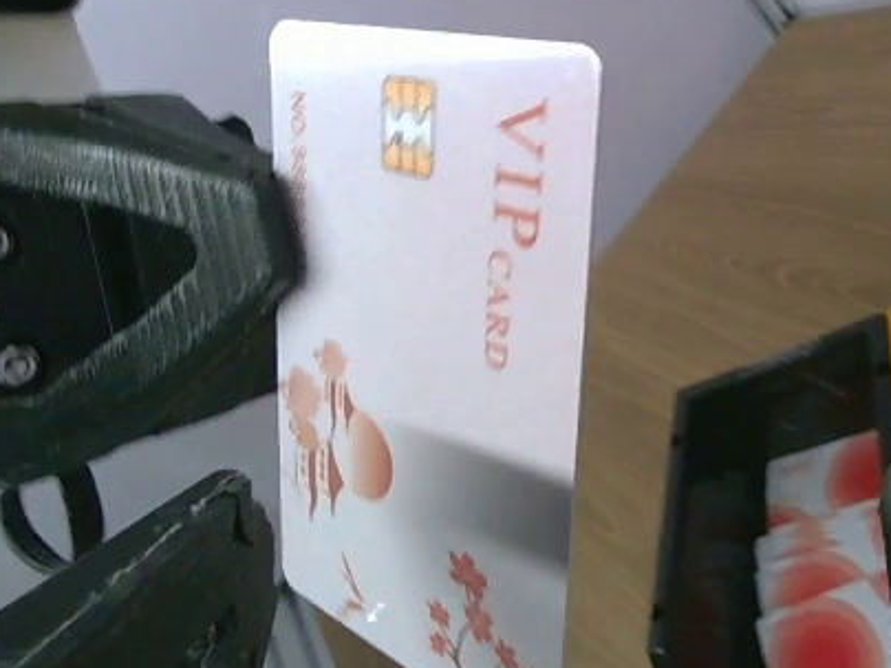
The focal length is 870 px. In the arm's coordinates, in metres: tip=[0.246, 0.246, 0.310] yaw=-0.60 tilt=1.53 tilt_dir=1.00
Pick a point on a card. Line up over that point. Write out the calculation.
Card: pixel (435, 151)
Spot straight below the gripper: (578, 516)
Gap right in the image ≈ 0.009 m (measured in the arm's xy plane; from this camera angle, the point appears left of the landing spot)
Gap up in the image ≈ 0.024 m
Image right, in the arm's axes = (cos(yaw), sin(yaw)) = (cos(-0.60), sin(-0.60)) = (0.825, -0.565)
Image up, in the arm's axes = (-sin(yaw), cos(yaw)) = (0.565, 0.825)
Move = gap right · image right + gap up · image up = 0.009 · (0.825, -0.565) + 0.024 · (0.565, 0.825) = (0.021, 0.015) m
New position = tip + move = (0.246, 0.246) + (0.021, 0.015) = (0.267, 0.261) m
Distance to move = √(0.021² + 0.015²) = 0.026 m
Lined up before moving (within 0.02 m)? 0.026 ≥ 0.02, so no
